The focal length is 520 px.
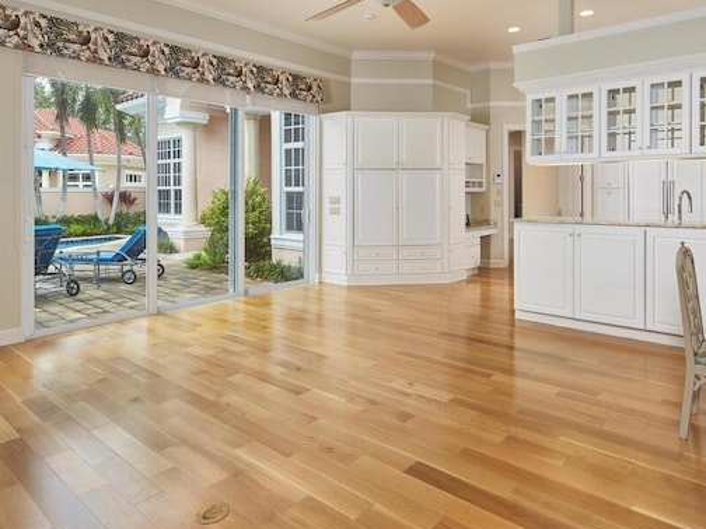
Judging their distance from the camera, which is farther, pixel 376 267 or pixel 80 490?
pixel 376 267

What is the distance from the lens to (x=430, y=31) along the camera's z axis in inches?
252

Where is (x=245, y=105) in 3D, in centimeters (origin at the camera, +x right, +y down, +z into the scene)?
(-125, -187, 612)

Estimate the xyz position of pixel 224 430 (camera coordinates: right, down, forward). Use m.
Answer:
(-0.66, 0.86, 2.76)

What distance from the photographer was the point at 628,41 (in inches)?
171

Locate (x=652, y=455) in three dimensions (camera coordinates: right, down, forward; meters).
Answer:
(1.39, 0.89, 2.37)

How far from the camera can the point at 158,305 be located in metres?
5.63

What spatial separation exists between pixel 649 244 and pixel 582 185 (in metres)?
3.91

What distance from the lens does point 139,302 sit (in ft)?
18.3

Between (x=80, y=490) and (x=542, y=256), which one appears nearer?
(x=80, y=490)

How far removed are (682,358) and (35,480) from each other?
400 centimetres

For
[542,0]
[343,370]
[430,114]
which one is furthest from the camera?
[430,114]

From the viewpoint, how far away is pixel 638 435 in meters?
2.56

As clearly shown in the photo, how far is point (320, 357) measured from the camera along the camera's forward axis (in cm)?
395

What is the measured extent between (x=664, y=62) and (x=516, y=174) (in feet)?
24.1

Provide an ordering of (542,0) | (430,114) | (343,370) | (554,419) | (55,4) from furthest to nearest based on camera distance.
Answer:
(430,114) > (542,0) > (55,4) > (343,370) > (554,419)

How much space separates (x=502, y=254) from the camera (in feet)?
27.4

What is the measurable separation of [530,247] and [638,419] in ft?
7.45

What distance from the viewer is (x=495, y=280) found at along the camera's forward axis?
723 cm

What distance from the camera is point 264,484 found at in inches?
88.3

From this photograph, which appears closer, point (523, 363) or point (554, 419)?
point (554, 419)

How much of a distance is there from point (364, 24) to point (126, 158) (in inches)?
122

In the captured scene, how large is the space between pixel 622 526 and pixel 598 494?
0.21 m
